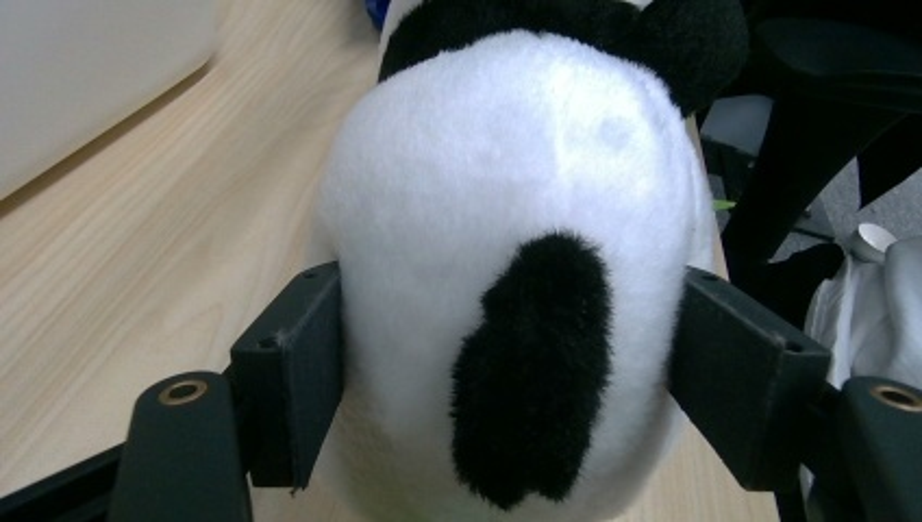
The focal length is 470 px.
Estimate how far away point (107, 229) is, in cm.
20.9
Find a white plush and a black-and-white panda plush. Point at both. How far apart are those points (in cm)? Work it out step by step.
White plush: at (516, 142), depth ≈ 7.7 cm
Black-and-white panda plush: at (514, 220), depth ≈ 7.4 cm
Difference across the image ≈ 1.3 cm
Depth difference = 7.7 - 7.4 = 0.3 cm
Straight-line distance = √(difference across the image² + depth difference²) = √(1.3² + 0.3²) = 1.3 cm
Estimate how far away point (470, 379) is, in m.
0.078
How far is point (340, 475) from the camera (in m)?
0.103
